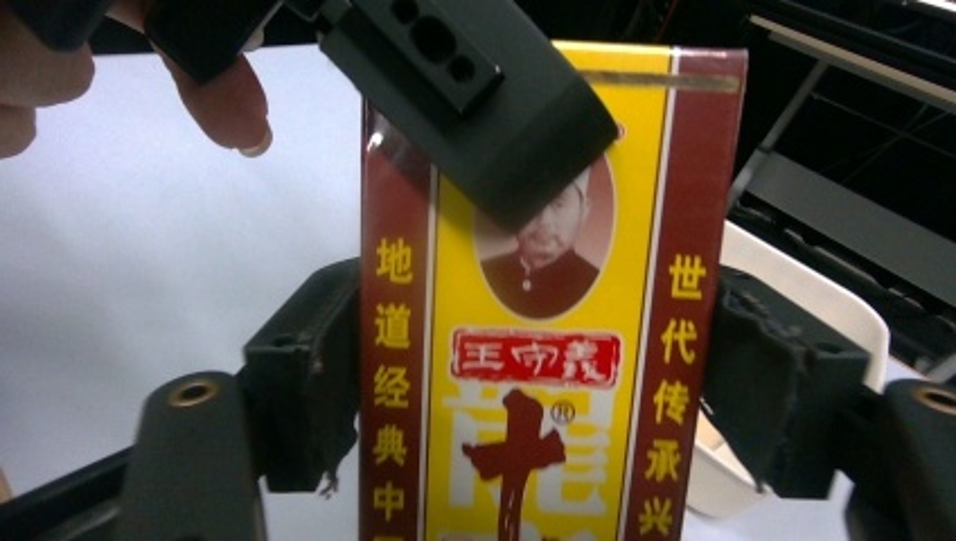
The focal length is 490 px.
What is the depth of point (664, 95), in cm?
7.0
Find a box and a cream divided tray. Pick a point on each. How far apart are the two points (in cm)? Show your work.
Box: pixel (535, 325), depth ≈ 7.3 cm
Cream divided tray: pixel (722, 490), depth ≈ 23.4 cm
Difference in the image plane ≈ 14.6 cm
Depth difference = 23.4 − 7.3 = 16.1 cm
Straight-line distance = √(difference in the image plane² + depth difference²) = √(14.6² + 16.1²) = 21.7 cm
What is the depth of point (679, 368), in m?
0.074
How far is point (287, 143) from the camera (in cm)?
43.1
